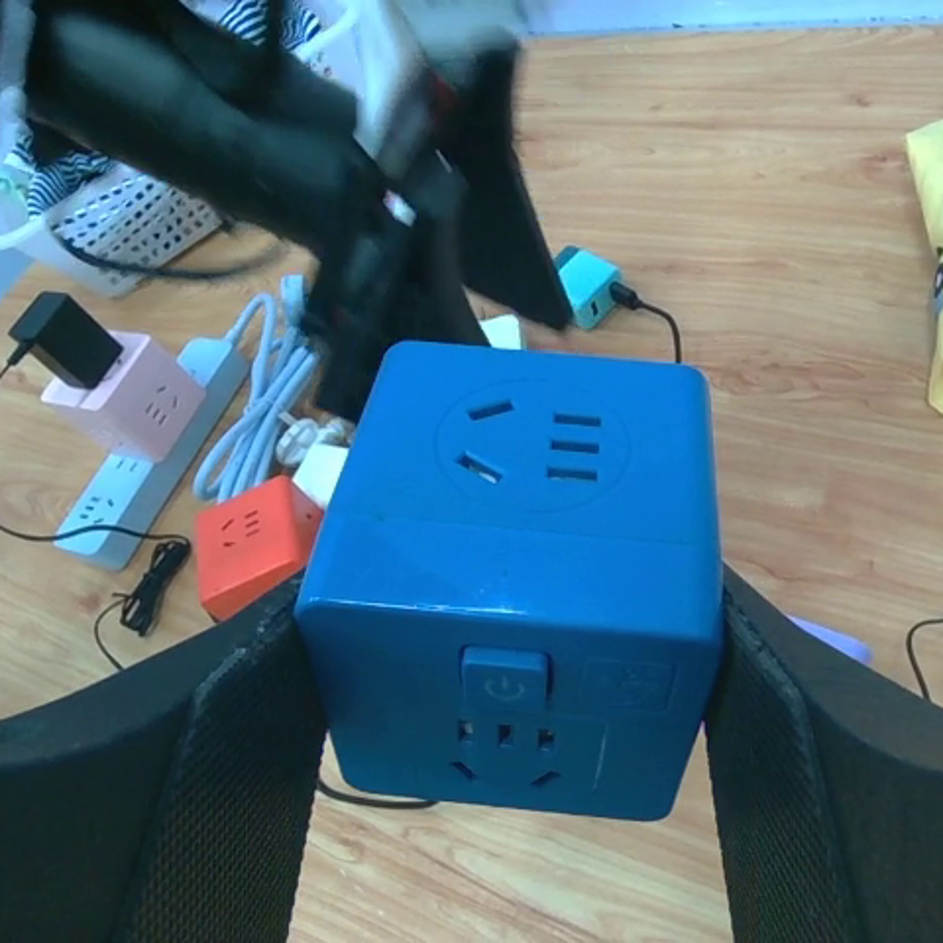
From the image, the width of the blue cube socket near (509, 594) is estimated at 5.6 cm.
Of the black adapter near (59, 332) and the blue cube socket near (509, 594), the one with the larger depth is the black adapter.
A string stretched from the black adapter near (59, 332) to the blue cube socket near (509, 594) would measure 47.5 cm.
